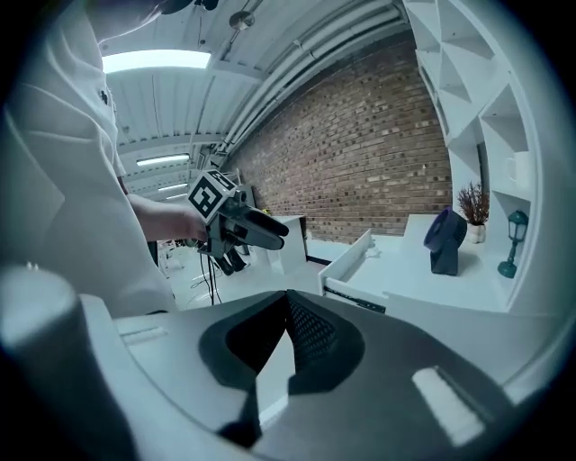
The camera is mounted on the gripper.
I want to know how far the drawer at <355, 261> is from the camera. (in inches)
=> Around 28.0 inches.
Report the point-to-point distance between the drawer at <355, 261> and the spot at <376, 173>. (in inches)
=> Around 37.2 inches.
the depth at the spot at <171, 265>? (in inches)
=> Around 110.1 inches.
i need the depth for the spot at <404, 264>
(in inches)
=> Around 15.6 inches.
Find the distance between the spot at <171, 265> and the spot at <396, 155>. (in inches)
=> Around 183.0 inches.
